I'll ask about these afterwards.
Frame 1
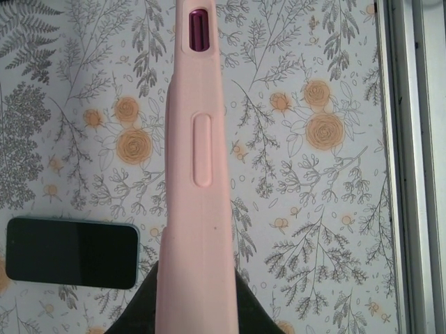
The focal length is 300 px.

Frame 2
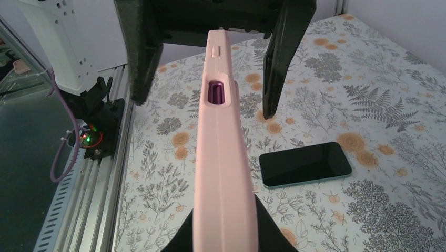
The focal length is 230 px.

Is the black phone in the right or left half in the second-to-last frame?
left

